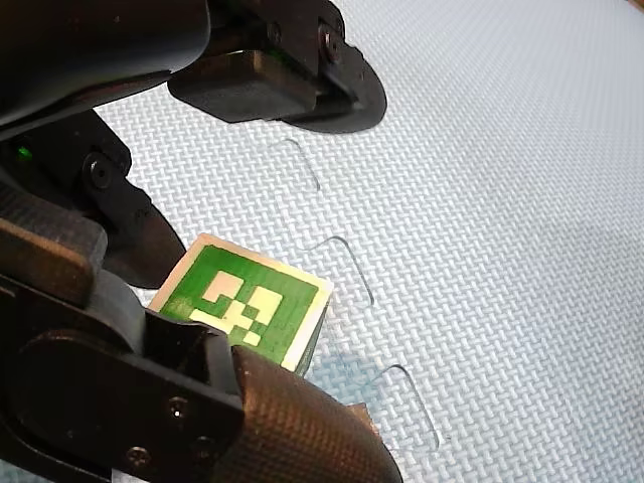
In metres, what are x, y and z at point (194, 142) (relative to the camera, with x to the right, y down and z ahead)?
(-0.034, -0.057, 0.286)

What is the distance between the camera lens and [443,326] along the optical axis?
0.235 m

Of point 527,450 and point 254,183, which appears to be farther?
point 254,183

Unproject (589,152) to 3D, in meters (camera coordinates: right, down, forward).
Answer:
(0.172, -0.067, 0.329)

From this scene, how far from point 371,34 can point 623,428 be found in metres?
0.266

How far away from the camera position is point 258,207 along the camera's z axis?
0.263 m

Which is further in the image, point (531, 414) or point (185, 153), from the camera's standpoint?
point (185, 153)

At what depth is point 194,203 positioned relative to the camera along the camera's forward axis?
261 millimetres

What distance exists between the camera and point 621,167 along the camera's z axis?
1.066 feet

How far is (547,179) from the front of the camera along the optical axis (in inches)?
11.98

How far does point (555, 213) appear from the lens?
0.288 metres

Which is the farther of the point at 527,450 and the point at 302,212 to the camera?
the point at 302,212

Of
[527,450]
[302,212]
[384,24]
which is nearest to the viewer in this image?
[527,450]

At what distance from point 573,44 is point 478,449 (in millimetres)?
357

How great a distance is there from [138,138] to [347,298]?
11.6 cm

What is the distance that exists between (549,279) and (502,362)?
0.053m

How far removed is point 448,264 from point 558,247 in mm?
59

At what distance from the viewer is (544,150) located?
321 millimetres

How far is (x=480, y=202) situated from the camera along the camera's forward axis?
284 millimetres

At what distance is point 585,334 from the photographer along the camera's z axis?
9.43 inches

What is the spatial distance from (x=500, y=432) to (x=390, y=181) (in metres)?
0.122

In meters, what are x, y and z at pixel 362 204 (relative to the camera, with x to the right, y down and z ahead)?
(0.035, -0.028, 0.272)

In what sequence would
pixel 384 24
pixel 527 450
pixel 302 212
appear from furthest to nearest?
pixel 384 24 > pixel 302 212 > pixel 527 450
